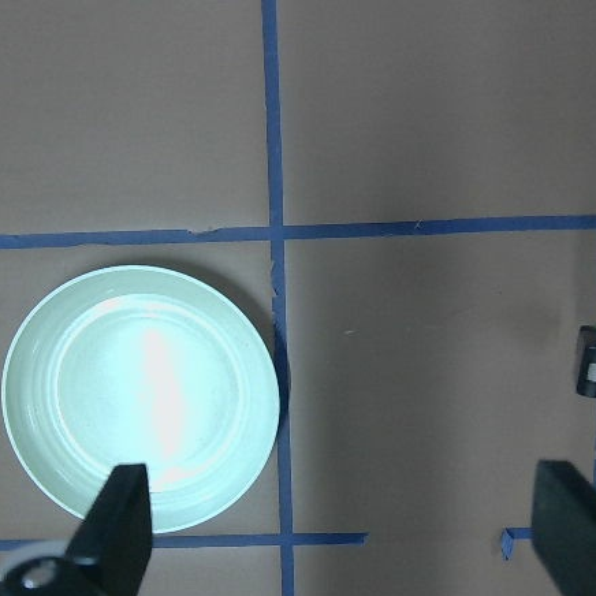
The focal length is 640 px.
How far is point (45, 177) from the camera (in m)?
0.445
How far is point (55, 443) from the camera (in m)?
0.473
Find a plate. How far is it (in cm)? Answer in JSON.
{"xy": [136, 365], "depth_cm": 46.6}
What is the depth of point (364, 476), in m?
0.486
